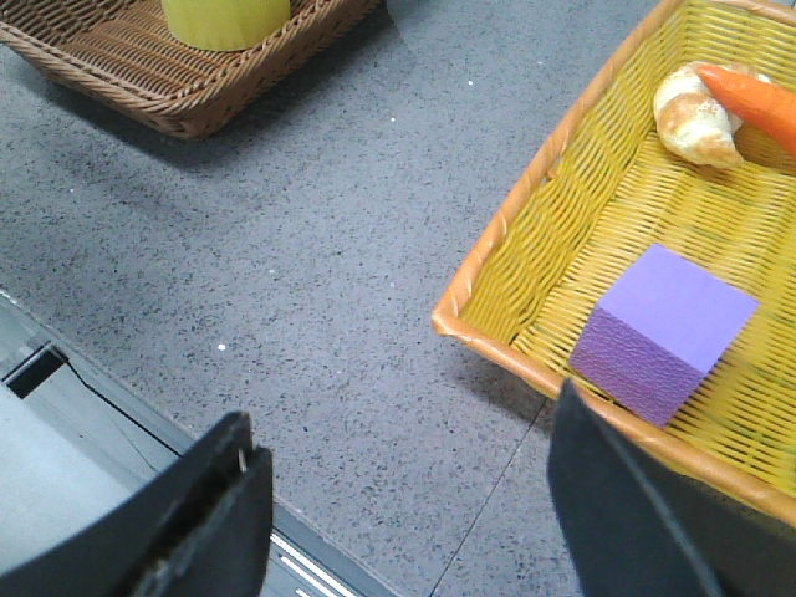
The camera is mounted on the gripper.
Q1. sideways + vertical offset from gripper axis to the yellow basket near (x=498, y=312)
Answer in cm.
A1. Right by 5.4 cm / down by 6.5 cm.

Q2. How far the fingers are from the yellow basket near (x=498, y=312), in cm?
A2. Roughly 23.6 cm.

